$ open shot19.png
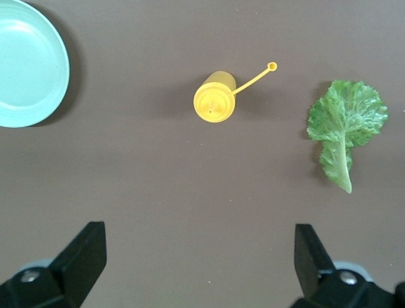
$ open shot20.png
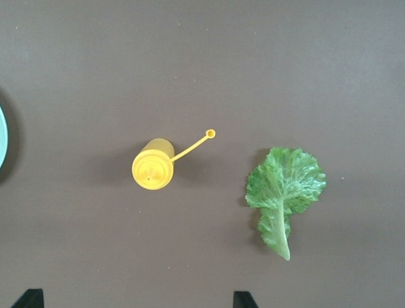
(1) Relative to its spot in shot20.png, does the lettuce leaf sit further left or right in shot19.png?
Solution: Right.
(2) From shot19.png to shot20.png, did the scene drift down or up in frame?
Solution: Down.
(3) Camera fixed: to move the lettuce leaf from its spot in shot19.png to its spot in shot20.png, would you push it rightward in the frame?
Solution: No.
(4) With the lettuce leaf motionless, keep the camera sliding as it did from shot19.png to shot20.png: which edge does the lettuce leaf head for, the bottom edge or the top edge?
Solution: The bottom edge.
